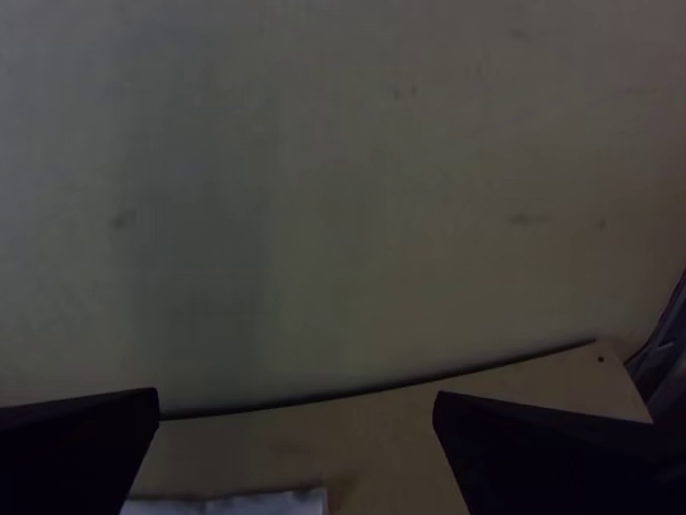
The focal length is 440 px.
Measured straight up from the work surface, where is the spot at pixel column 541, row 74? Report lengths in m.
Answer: approx. 0.243 metres
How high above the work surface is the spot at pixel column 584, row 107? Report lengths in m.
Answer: approx. 0.223 metres
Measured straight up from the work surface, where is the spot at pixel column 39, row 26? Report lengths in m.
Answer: approx. 0.313 metres
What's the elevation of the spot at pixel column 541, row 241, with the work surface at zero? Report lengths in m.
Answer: approx. 0.120 metres
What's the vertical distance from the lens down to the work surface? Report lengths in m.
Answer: approx. 0.311 metres
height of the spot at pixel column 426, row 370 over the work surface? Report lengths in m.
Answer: approx. 0.000 metres
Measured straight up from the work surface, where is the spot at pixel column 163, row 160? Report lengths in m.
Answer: approx. 0.218 metres
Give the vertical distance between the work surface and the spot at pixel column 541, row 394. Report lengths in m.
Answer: approx. 0.000 metres
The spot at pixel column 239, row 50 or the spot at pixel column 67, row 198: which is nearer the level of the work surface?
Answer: the spot at pixel column 67, row 198
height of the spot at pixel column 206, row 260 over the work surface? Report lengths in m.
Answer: approx. 0.145 metres
